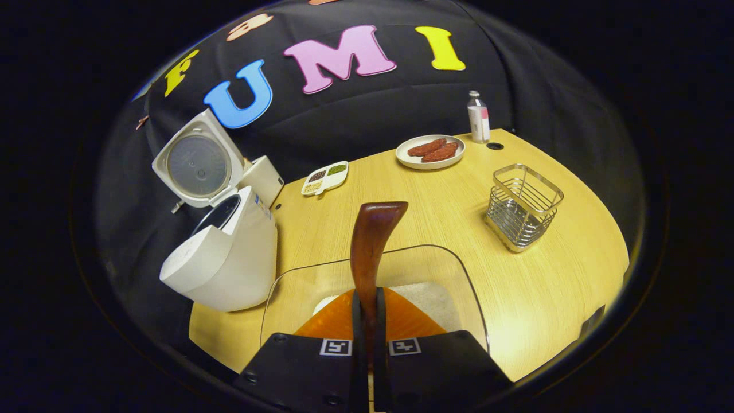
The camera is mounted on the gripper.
Looking at this photo, is point (x=309, y=100) farther from the camera than point (x=359, y=316)?
a. No b. Yes
Answer: b.
Between point (x=495, y=293) and point (x=363, y=119), what's the distance?
a. 148.0cm b. 70.1cm c. 101.9cm d. 48.3cm
Answer: b.
How far from point (x=359, y=316) is point (x=264, y=174)?
a. 62.7cm b. 122.3cm
Answer: a.
What's the z-distance of point (x=495, y=293) from the camera?
a. 25.3cm b. 7.5cm c. 11.3cm d. 16.9cm
Answer: d.
I want to know how far point (x=433, y=205) is from point (x=309, y=100).
a. 60.0cm b. 42.4cm
Answer: a.
Ranking point (x=363, y=119) and point (x=433, y=205) by distance from the camera, which comes out farther?
a. point (x=363, y=119) b. point (x=433, y=205)
Answer: a.
